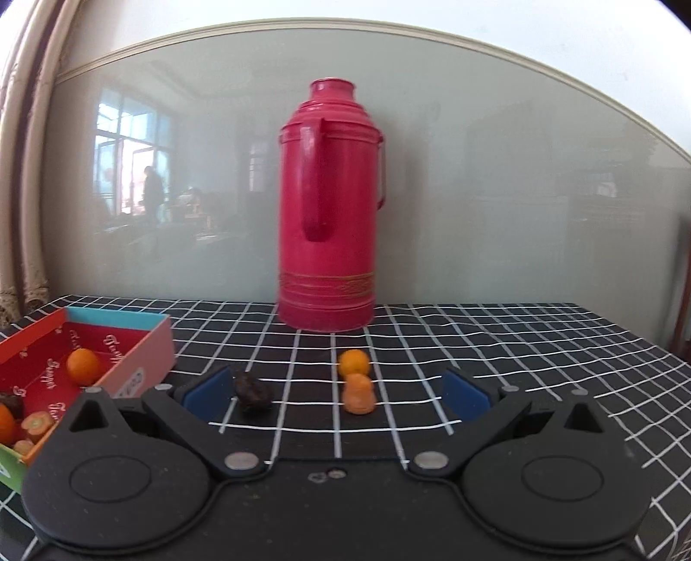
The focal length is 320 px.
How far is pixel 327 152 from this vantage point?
1.199ft

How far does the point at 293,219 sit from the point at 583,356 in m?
0.444

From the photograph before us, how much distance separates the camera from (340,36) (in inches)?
17.86

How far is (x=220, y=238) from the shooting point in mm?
539

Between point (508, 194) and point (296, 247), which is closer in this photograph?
point (296, 247)

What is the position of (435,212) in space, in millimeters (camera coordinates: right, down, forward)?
(176, -145, 544)

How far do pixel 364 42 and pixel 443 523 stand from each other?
0.654 m

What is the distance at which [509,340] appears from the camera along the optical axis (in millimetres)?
408

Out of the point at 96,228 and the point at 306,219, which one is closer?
the point at 306,219

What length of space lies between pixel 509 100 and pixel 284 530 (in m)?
0.718

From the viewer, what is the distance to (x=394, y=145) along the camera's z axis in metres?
0.513

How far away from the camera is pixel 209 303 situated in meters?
0.524

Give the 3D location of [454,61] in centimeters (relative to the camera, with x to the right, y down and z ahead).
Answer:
(22.6, -44.9, 47.2)

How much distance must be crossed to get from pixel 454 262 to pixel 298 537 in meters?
0.582

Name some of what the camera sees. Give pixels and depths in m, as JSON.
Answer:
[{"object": "glossy pink cylindrical flask", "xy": [327, 208], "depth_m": 0.388}, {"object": "black checked tablecloth", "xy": [518, 345], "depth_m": 0.390}, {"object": "loose small orange", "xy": [354, 362], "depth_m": 0.303}]

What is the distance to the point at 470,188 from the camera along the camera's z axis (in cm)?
53.6

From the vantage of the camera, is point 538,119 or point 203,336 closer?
point 203,336

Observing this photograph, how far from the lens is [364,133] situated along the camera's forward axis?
14.90 inches
